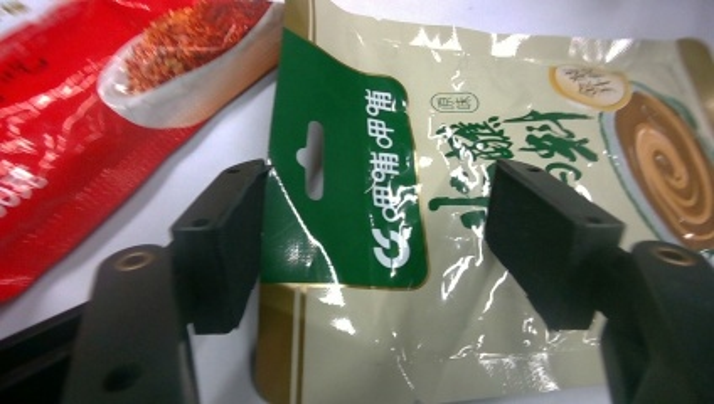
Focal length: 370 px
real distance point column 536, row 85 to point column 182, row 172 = 129 mm
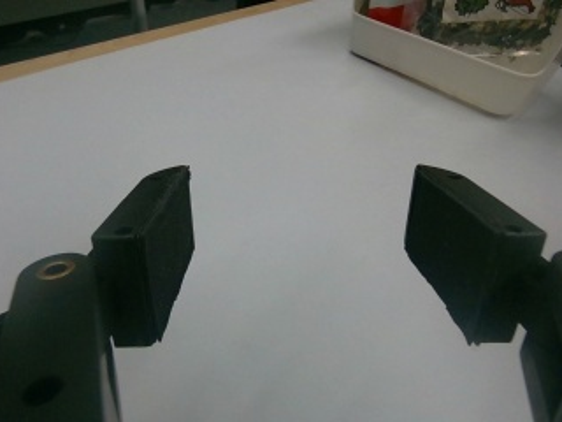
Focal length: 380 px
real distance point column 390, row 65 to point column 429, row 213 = 405 mm
